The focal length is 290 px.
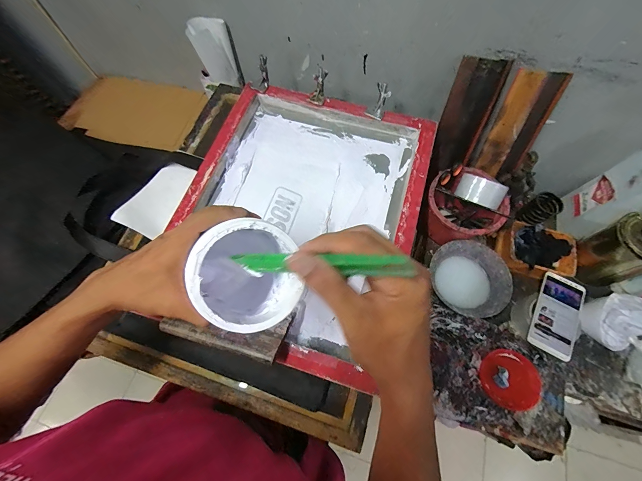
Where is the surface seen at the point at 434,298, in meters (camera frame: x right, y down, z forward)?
(0.243, 0.124, 0.611)

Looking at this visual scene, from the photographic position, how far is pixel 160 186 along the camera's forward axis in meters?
0.56

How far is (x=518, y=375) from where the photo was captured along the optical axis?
537mm

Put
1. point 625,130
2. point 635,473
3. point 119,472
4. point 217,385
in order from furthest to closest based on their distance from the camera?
point 635,473 → point 625,130 → point 217,385 → point 119,472

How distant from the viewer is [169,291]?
273mm

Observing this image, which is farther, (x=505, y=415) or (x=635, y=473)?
(x=635, y=473)

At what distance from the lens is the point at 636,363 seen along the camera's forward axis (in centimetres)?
52.4

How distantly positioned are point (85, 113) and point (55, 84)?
0.30 m

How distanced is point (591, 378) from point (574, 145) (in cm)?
49.5

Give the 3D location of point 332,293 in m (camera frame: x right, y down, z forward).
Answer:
(0.008, 0.035, 0.189)

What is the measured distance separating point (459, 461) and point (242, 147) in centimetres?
145.0

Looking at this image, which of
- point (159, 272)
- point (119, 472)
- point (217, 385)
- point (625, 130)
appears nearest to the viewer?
point (119, 472)

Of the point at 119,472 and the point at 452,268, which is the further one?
the point at 452,268

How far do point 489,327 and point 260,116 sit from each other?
2.156 ft

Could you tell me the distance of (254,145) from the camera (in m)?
0.60

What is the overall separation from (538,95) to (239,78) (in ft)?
2.26

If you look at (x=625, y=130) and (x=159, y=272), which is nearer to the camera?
(x=159, y=272)

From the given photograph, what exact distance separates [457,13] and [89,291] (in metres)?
0.73

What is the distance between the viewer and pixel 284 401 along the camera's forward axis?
1.373 feet

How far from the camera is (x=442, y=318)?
60.2cm

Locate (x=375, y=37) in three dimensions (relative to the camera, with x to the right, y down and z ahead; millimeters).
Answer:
(112, -420, 593)

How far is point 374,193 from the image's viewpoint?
54.5cm

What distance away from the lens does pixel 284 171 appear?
57.0 centimetres
